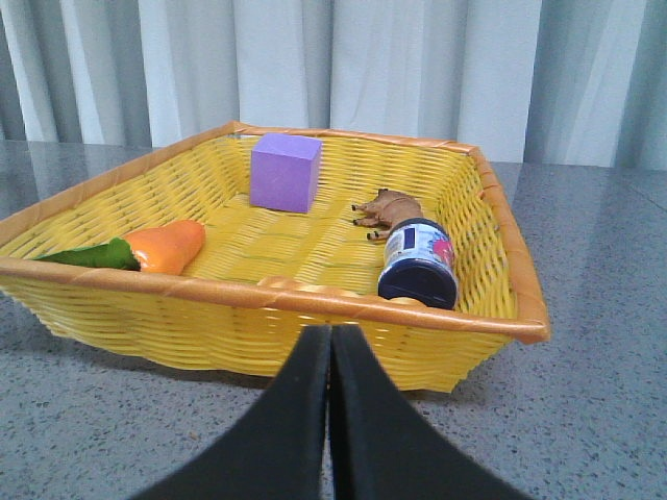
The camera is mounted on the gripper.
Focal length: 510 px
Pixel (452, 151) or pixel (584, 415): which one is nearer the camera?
pixel (584, 415)
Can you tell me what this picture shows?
A yellow basket with an orange-brown rim sits on a speckled gray surface, holding a purple block, a toy-like carrot, a dark blue and white can-shaped object, a brown animal figure and something else partly hidden by the rim, with a pale curtain behind.
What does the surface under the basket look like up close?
It is gray with a fine speckled pattern.
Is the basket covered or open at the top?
It is open at the top.
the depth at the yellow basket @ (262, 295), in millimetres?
219 mm
